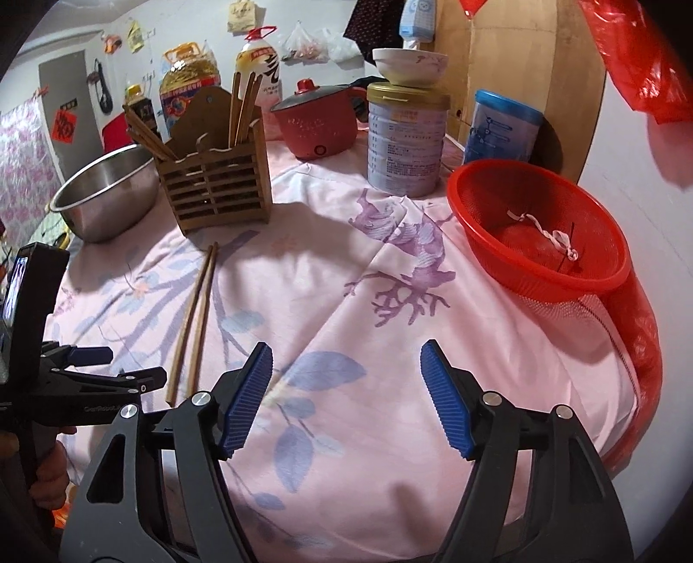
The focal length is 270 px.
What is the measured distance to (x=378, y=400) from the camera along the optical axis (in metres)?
0.192

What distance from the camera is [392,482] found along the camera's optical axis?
141 mm

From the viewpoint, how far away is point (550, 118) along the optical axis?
0.992 ft

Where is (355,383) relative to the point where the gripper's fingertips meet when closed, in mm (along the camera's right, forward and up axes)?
(6, 73, -49)

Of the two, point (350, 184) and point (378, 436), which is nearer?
point (378, 436)

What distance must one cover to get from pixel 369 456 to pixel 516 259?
0.197 metres

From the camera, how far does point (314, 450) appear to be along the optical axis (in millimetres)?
163

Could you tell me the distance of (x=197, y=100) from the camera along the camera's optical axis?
0.856 ft

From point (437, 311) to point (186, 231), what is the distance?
0.358m

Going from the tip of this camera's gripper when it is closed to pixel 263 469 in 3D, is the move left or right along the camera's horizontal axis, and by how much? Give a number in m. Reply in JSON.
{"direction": "left", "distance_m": 0.061}

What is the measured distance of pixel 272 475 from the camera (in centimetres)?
14.4

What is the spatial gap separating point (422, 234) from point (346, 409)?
0.759ft

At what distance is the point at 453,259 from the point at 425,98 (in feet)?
0.725

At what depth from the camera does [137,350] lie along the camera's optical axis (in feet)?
0.694

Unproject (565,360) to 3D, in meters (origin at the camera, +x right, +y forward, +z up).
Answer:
(0.225, 0.196, -0.086)

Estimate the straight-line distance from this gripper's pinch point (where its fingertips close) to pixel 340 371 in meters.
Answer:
0.091

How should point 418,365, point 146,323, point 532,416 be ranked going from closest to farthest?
point 532,416
point 418,365
point 146,323

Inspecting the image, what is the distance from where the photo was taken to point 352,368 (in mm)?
213

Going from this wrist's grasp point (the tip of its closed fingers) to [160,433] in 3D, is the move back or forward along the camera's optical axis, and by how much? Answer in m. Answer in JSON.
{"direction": "back", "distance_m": 0.071}

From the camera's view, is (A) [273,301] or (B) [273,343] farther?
(A) [273,301]

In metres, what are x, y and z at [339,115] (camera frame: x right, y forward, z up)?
(-0.014, 0.436, 0.303)

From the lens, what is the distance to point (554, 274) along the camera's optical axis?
0.178 meters

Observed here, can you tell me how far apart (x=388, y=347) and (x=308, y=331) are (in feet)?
0.242

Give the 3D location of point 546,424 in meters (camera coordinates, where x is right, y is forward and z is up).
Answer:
(0.067, 0.060, -0.049)

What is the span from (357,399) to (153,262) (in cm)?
32.3

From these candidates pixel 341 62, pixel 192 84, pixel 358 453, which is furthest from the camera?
pixel 341 62

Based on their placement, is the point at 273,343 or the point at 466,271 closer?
the point at 273,343
